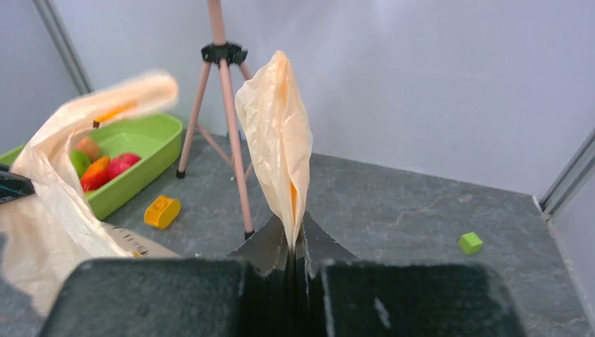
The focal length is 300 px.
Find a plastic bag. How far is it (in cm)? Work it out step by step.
Location: (269, 105)
Endpoints: (252, 158), (312, 141)
Apparent size = sqrt((312 - 252)^2 + (158 - 141)^2) = 62 px
Physical size: about 2.2 cm
Distance from the camera = focal length * physical size / apparent size = 300 * 2.2 / 62 = 10.6 cm
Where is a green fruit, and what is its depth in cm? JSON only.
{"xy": [79, 158], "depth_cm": 63.5}
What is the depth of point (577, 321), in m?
0.438
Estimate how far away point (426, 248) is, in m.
0.534
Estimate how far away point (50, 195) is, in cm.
21.7
